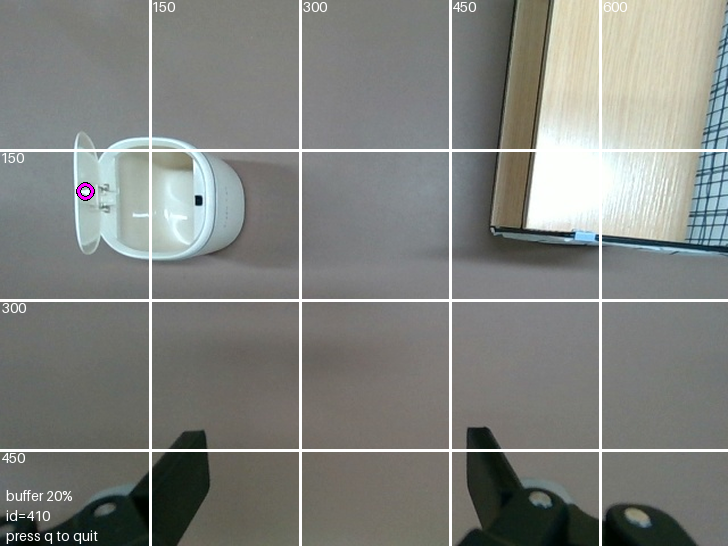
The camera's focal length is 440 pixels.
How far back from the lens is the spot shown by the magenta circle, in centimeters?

44.1 centimetres

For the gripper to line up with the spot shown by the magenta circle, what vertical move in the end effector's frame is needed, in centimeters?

9.9 centimetres up

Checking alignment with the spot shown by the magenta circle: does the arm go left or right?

left

